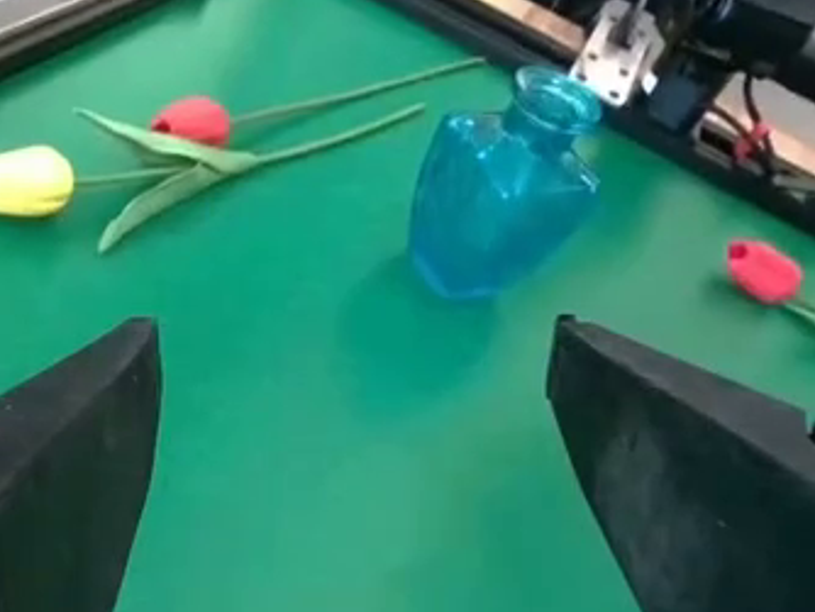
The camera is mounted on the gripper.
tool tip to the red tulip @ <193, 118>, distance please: 0.356 m.
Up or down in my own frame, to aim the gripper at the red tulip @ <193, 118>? Down.
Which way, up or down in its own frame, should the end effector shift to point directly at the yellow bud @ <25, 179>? Down.
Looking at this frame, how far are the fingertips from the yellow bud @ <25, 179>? 0.299 m.
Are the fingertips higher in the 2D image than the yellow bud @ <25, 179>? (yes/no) No.
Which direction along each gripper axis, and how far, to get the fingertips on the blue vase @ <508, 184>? 0.091 m right / 0.059 m down / 0.263 m forward.
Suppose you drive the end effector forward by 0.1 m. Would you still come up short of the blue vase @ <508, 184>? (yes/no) Yes.
